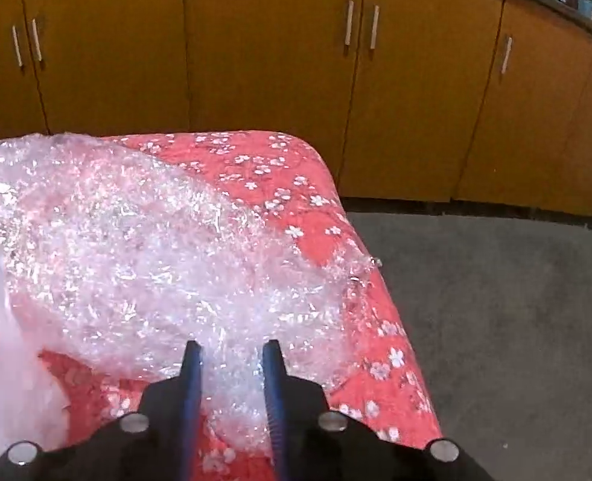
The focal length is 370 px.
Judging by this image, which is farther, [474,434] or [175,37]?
[175,37]

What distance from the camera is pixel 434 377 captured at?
71.3cm

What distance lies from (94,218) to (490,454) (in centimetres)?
78.9

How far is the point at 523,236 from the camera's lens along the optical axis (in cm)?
112.7

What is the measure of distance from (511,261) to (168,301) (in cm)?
115.4

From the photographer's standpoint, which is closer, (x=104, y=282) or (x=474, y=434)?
(x=104, y=282)

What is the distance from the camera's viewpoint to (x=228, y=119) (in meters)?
0.844

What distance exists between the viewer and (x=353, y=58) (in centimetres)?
77.8

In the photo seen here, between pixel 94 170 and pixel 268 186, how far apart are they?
0.397ft

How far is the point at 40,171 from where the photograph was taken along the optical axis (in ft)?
0.491

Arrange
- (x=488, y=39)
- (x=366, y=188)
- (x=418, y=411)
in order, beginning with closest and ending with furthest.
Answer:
(x=418, y=411) → (x=488, y=39) → (x=366, y=188)

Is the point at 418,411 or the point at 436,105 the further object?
the point at 436,105

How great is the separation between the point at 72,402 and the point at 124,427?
8.1 cm

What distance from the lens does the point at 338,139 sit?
36.15 inches

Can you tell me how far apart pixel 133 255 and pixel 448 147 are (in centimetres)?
100.5

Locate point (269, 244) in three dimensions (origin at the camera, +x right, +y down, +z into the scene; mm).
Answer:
(-11, 2, 152)

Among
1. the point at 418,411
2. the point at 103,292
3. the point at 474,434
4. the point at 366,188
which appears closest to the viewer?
the point at 103,292

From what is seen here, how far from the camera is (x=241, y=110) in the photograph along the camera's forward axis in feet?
2.734

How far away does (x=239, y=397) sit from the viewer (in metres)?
0.106

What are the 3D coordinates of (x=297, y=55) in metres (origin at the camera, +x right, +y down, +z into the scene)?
(0.017, -0.413, 0.760)

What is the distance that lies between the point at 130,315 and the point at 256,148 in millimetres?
201

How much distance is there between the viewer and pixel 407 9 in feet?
2.308

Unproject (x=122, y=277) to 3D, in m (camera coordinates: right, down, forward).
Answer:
(-0.062, 0.013, 0.122)
